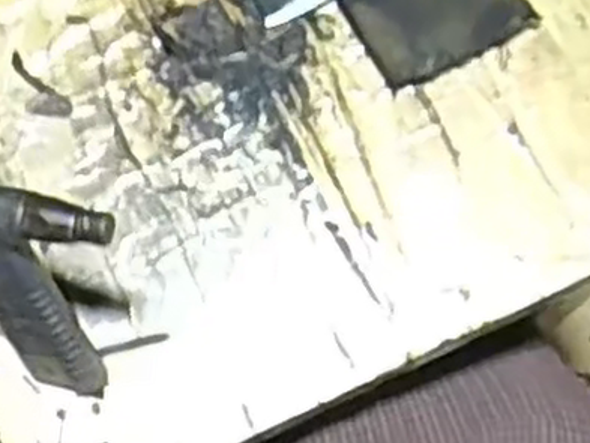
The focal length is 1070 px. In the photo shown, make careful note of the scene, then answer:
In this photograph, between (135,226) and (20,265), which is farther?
(135,226)

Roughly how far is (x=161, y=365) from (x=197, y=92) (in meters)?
0.103

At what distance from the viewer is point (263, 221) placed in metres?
0.387

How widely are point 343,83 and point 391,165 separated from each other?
0.037 metres

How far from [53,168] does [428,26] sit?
5.86 inches

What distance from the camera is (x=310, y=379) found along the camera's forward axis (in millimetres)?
371

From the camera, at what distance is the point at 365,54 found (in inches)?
15.83

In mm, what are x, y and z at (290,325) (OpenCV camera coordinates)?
(-2, 37, 377)

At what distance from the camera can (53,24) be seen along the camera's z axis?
0.406 m

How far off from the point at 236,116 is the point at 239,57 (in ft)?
0.076

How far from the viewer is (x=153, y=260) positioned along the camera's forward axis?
1.258 feet

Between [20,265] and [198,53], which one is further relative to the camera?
[198,53]

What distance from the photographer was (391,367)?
0.373 meters

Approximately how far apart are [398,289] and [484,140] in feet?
0.213

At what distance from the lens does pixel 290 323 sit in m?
0.377

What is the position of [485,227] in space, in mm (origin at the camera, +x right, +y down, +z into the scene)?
(69, 2, 387)

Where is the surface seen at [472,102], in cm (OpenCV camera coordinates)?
(6.6, -4.4, 39.8)

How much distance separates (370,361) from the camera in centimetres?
37.3

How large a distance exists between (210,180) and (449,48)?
0.101 metres

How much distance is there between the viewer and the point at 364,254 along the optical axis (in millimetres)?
383

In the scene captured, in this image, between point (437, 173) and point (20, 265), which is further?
point (437, 173)
